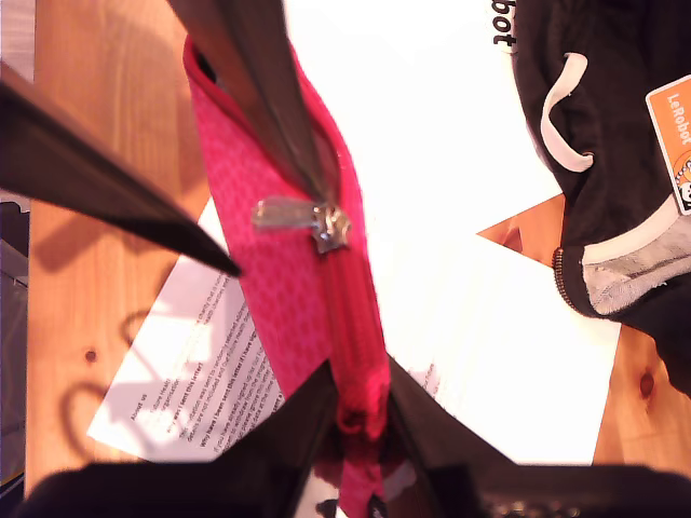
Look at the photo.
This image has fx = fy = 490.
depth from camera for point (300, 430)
3.5 in
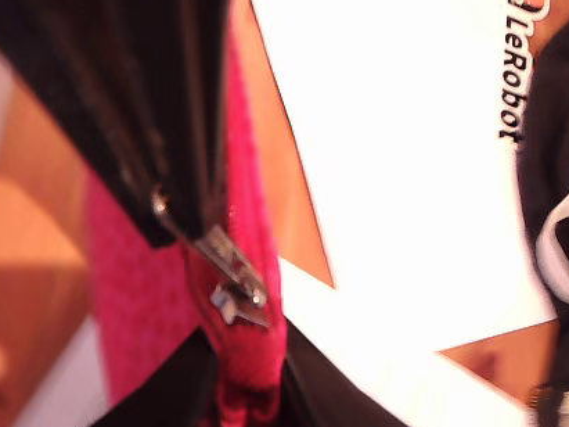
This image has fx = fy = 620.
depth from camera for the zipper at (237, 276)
4.1 in
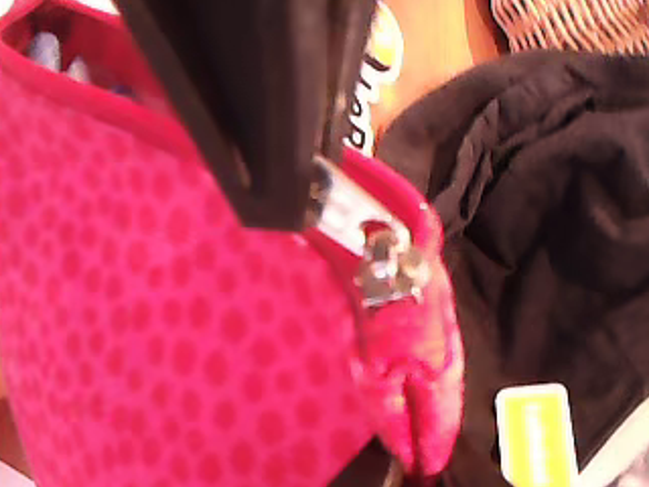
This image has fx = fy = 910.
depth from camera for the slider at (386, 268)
4.7 in
